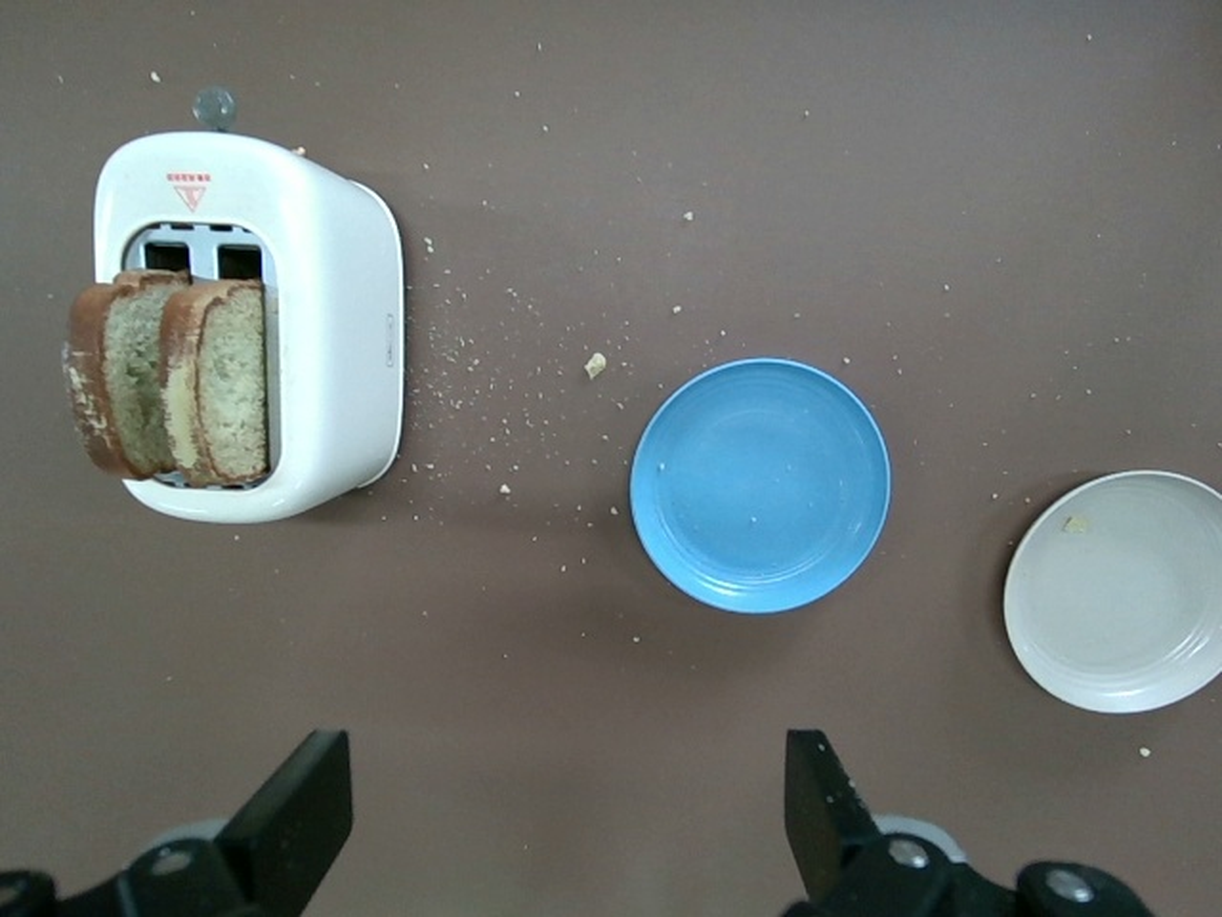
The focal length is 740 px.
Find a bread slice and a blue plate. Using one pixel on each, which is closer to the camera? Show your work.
Bread slice: pixel (214, 367), depth ≈ 37.5 cm
Blue plate: pixel (760, 472), depth ≈ 58.1 cm
Depths: 37.5 < 58.1
Closer to the camera: bread slice
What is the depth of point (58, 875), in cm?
66.3
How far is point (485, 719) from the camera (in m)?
0.627
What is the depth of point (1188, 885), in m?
0.636
